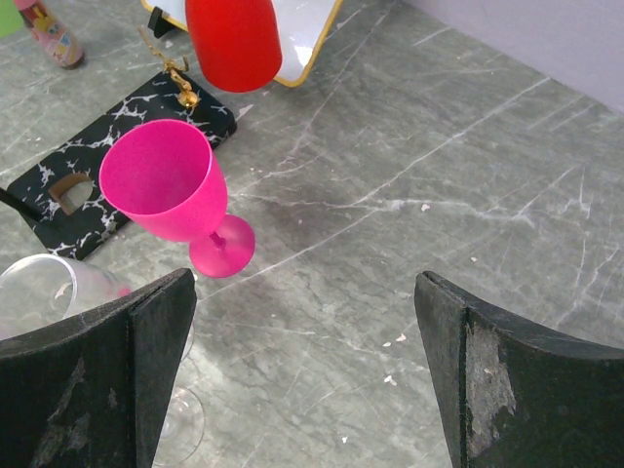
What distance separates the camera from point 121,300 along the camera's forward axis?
0.350 feet

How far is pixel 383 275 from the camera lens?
1.322 feet

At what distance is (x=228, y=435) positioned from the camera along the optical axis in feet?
1.164

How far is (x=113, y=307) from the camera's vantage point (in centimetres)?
10.0

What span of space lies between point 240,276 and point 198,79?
0.960ft

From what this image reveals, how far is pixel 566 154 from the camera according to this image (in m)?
0.443

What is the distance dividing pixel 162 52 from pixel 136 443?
22.73 inches

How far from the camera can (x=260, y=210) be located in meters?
0.442

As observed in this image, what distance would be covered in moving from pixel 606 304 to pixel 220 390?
15.35 inches

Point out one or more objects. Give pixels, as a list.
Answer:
- pink glass [166, 185]

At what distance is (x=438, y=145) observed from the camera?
0.459 meters

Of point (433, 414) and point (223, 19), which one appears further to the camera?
point (433, 414)

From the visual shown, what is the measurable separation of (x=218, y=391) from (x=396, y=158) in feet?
1.047

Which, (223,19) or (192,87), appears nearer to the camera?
(223,19)

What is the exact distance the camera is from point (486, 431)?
89 mm

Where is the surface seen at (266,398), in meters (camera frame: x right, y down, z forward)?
(-0.050, 0.160, 0.365)

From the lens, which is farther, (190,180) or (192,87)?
(192,87)

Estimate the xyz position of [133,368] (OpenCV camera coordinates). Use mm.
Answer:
(-47, 35, 97)
